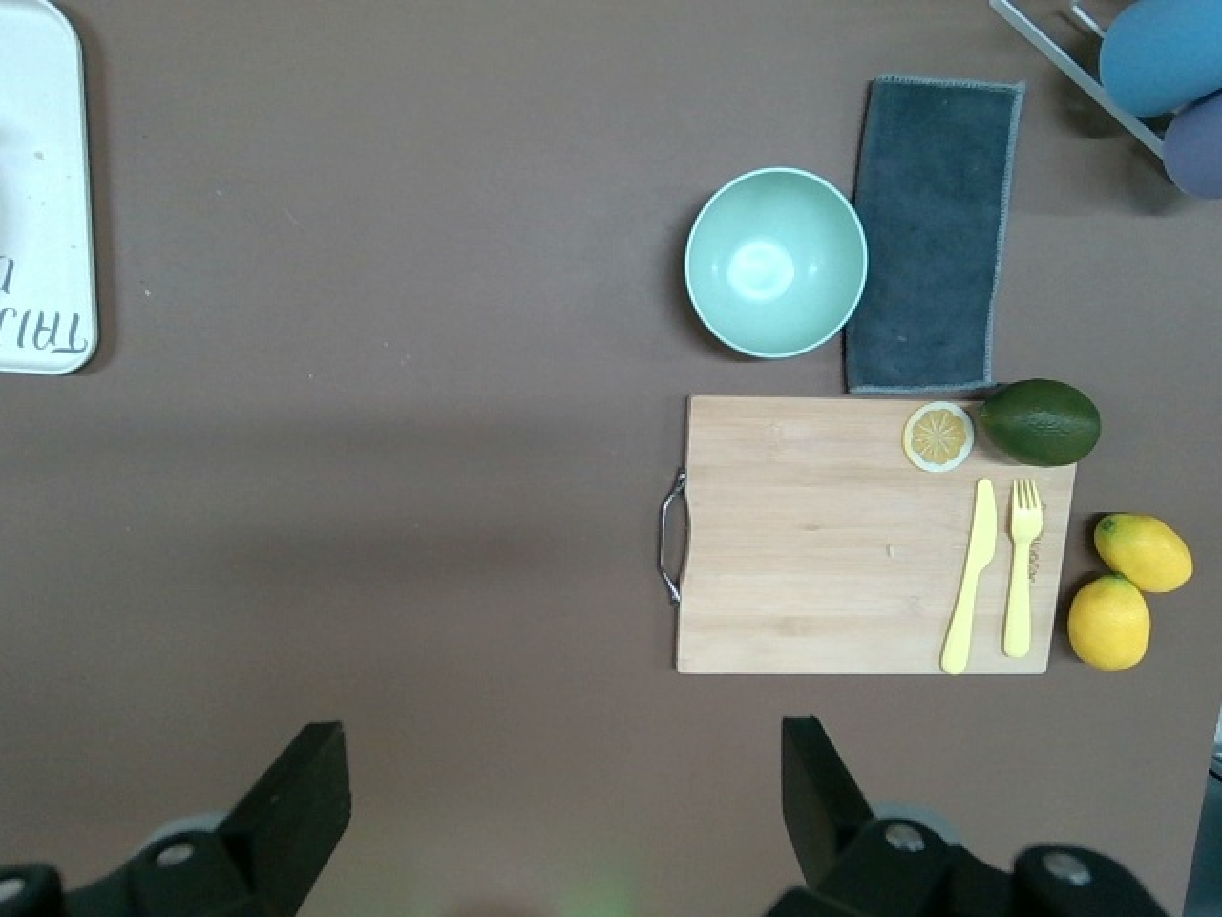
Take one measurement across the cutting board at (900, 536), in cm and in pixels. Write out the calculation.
Physical size ≈ 32.2 cm
Edge pixels: (687, 534), (1063, 538)
Size in pixels = sqrt((1063 - 687)^2 + (538 - 534)^2) = 376 px
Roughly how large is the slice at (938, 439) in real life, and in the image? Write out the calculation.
Physical size ≈ 5.8 cm
Edge pixels: (938, 402), (938, 472)
Size in pixels = 472 - 402 = 70 px
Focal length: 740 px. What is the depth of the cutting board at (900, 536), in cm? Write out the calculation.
Depth = focal length * physical size / size in pixels = 740 * 32.2 / 376 = 63.4 cm
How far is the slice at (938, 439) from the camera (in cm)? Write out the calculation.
Depth = focal length * physical size / size in pixels = 740 * 5.8 / 70 = 61.3 cm
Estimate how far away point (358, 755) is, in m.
0.634
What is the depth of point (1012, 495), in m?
0.611
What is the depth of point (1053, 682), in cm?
65.3
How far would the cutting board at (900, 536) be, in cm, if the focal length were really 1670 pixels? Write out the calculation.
Depth = focal length * physical size / size in pixels = 1670 * 32.2 / 376 = 143.0 cm
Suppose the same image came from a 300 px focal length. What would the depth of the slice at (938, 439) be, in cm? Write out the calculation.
Depth = focal length * physical size / size in pixels = 300 * 5.8 / 70 = 24.9 cm
